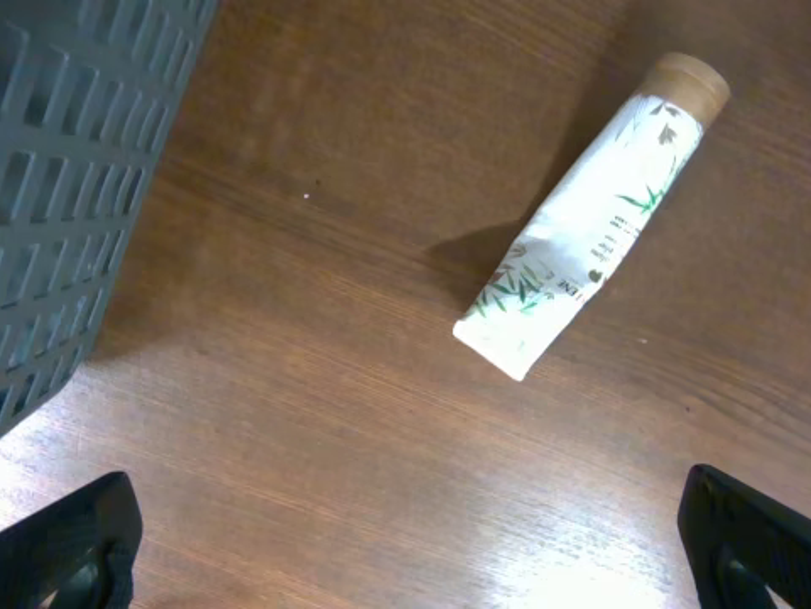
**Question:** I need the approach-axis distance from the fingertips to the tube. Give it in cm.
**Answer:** The tube is 24.8 cm ahead.

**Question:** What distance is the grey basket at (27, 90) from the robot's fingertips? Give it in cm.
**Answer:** The fingertips are 18.4 cm from the grey basket.

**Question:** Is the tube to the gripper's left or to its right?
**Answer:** Right, judging by the image.

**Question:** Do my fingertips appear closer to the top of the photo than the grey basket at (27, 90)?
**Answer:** No.

